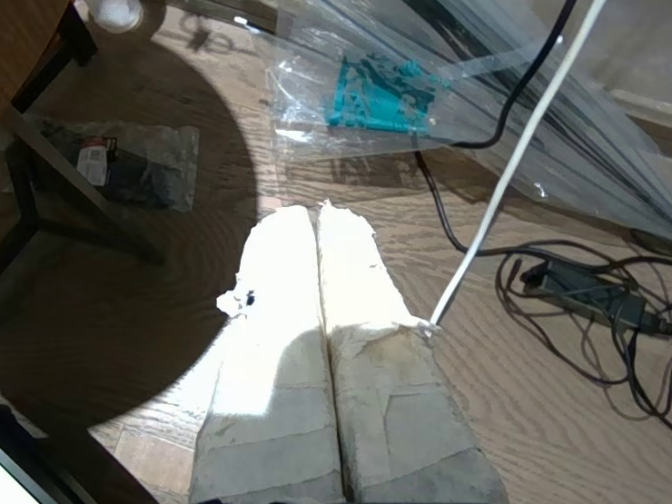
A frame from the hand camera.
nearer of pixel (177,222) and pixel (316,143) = pixel (316,143)
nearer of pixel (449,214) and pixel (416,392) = pixel (416,392)
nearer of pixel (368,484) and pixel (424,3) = pixel (368,484)
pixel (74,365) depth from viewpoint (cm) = 61.2
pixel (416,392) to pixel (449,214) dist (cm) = 62.1
